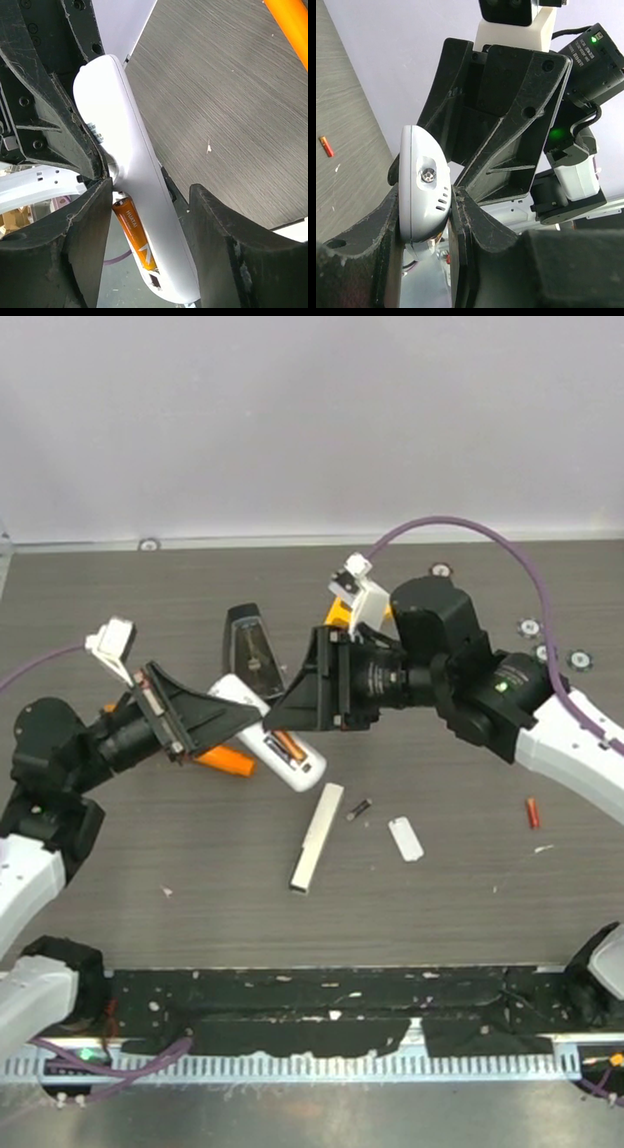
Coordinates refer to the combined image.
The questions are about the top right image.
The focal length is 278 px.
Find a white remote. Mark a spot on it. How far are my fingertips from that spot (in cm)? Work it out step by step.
Where the fingertips would meet: at (429, 189), depth ≈ 14.9 cm
White remote: at (420, 186), depth ≈ 9.8 cm
Ahead = object depth - fingertip depth = 9.8 - 14.9 = -5.1 cm
Right of the fingertips ≈ -0.2 cm
Down from the fingertips ≈ -0.7 cm
Distance = sqrt(ahead^2 + right^2 + down^2) = sqrt((-5.1)^2 + (-0.2)^2 + (-0.7)^2) = 5.2 cm
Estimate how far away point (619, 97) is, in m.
0.74
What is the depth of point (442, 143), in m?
0.22
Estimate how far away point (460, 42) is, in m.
0.21
